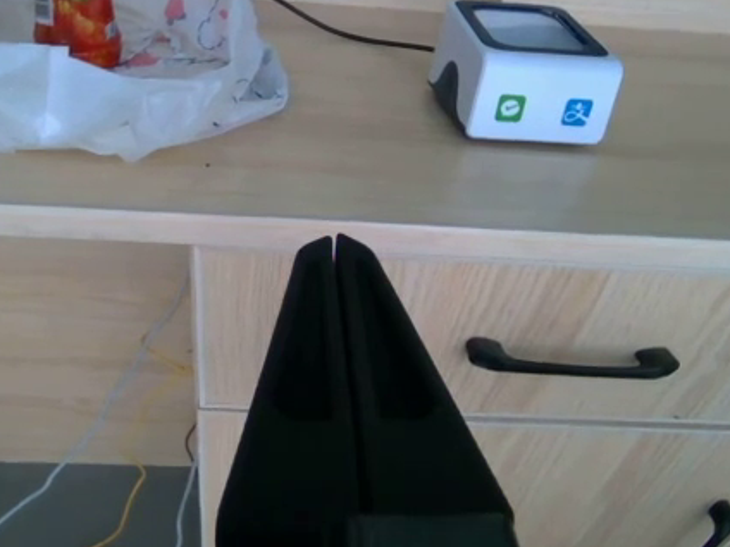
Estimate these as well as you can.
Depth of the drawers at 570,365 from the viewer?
The drawers at 570,365 sits about 369 mm away.
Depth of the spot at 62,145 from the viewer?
The spot at 62,145 sits about 251 mm away.
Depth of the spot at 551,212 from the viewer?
The spot at 551,212 sits about 327 mm away.
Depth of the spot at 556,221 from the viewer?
The spot at 556,221 sits about 323 mm away.
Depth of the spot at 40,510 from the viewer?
The spot at 40,510 sits about 997 mm away.
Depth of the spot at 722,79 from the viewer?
The spot at 722,79 sits about 544 mm away.
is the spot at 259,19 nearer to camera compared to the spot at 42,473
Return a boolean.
true
